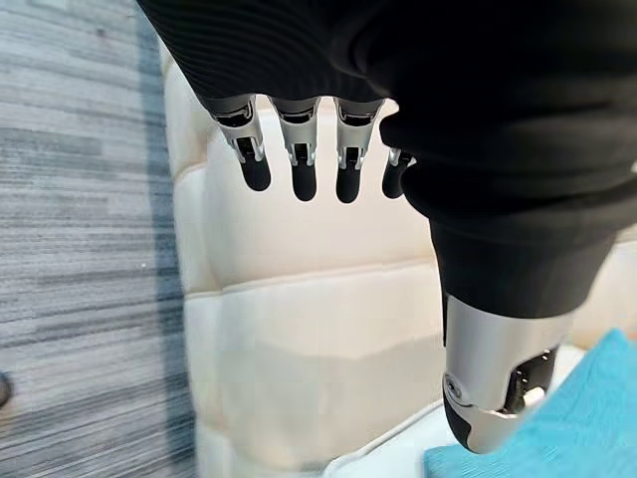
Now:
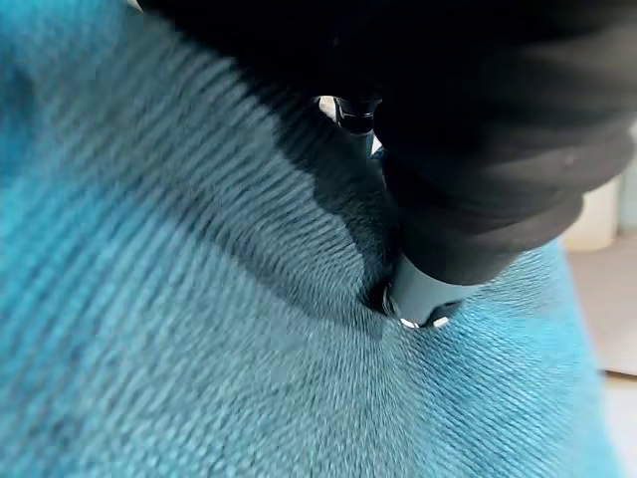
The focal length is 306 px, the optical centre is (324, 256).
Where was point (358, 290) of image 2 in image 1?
out of view
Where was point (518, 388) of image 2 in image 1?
out of view
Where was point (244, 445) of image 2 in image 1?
out of view
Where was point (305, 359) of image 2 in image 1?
out of view
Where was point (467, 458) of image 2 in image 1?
out of view
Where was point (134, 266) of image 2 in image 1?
out of view
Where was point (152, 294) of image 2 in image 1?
out of view
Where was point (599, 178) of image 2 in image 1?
out of view
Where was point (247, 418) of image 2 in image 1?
out of view
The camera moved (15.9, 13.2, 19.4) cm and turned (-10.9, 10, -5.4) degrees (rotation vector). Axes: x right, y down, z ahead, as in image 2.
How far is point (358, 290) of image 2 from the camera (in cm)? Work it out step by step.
In image 1: out of view, so can't triangulate
Depth ~ 8.7 cm
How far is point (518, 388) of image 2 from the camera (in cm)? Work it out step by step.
In image 1: out of view, so can't triangulate
Depth ~ 10.7 cm
